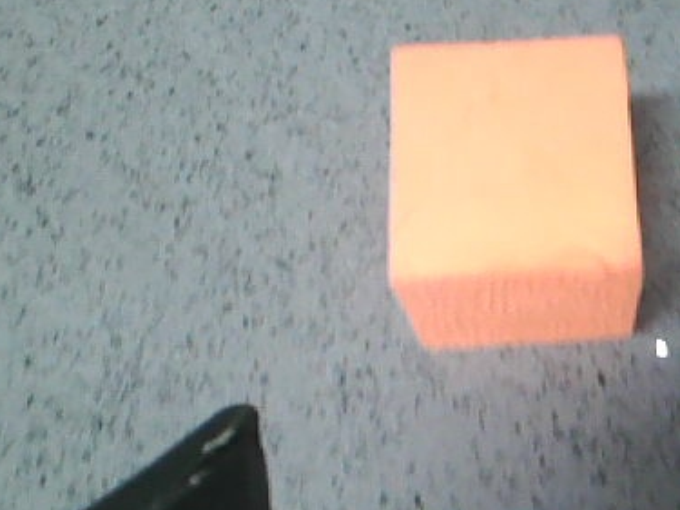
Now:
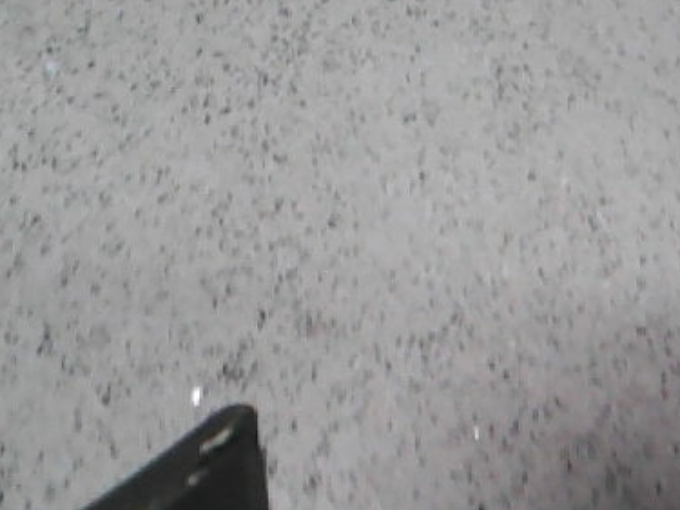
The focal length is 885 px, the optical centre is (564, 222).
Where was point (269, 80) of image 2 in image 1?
[103, 426]
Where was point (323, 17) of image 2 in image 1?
[156, 344]
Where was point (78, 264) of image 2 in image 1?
out of view
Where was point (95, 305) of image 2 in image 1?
out of view
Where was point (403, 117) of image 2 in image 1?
hidden
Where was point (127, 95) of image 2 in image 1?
out of view
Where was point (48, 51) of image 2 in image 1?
out of view
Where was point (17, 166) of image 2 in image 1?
out of view
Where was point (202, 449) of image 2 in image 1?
on the gripper
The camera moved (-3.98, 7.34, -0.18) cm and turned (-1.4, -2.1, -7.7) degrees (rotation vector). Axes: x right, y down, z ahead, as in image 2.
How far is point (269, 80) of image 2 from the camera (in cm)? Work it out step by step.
Match in image 1: (103, 426)
Lens distortion: small
Without the rotation = (103, 426) rotated by (1.4, 2.1, 7.7) degrees = (124, 340)
Parallax in y = 340 − 80 = 260 px
Pixels from centre = 340 − 222 = 118 px
Depth = (focal length × move down − pixels from centre × move ahead) ÷ parallax = (885 × 7.34 − 118 × (-0.18)) ÷ 260 = (6495.9 − (-21.24)) ÷ 260 = 6517.14 ÷ 260 = 25.1 cm
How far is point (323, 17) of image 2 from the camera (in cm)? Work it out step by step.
Match in image 1: (156, 344)
Lens distortion: small
Without the rotation = (156, 344) rotated by (1.4, 2.1, 7.7) degrees = (185, 268)
Parallax in y = 268 − 17 = 251 px
Pixels from centre = 268 − 222 = 46 px
Depth = (focal length × move down − pixels from centre × move ahead) ÷ parallax = (885 × 7.34 − 46 × (-0.18)) ÷ 251 = (6495.9 − (-8.28)) ÷ 251 = 6504.18 ÷ 251 = 25.9 cm
